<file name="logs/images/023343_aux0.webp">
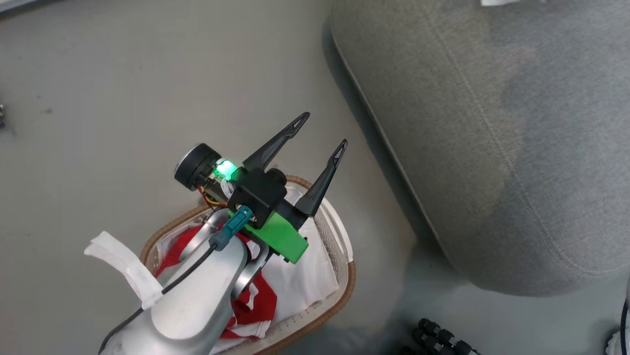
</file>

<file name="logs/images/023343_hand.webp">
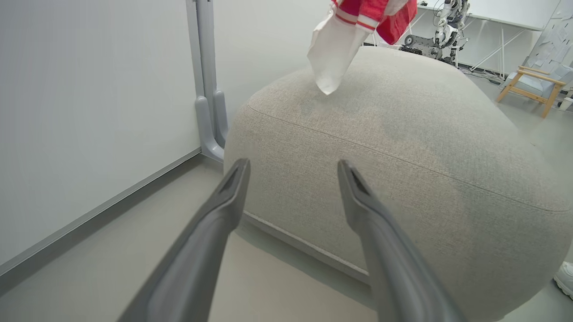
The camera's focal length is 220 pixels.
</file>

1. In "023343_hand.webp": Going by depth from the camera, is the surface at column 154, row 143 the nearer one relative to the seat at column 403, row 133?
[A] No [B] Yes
A
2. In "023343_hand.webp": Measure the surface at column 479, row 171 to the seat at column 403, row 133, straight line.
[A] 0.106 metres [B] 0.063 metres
A
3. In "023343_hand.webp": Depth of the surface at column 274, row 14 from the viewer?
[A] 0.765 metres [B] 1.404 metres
A
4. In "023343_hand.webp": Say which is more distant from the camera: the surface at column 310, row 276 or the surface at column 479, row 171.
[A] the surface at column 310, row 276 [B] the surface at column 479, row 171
A
